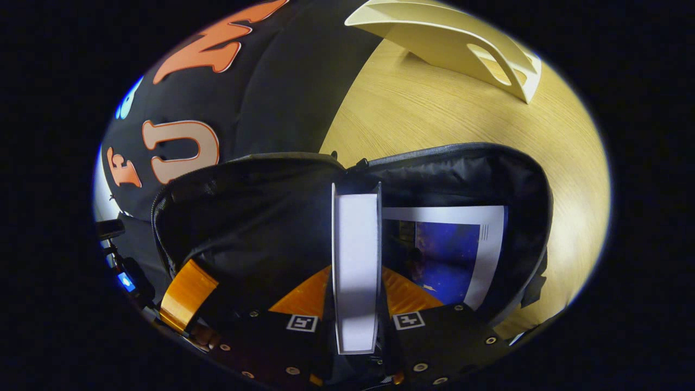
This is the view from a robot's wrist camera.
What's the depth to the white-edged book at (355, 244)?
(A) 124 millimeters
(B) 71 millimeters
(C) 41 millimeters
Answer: A
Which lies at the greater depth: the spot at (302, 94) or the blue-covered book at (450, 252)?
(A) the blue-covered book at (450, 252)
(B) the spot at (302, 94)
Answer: B
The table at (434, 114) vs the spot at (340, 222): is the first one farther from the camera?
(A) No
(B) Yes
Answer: B
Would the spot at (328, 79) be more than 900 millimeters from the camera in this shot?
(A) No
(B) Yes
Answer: A
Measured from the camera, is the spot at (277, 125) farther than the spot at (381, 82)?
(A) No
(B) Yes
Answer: B
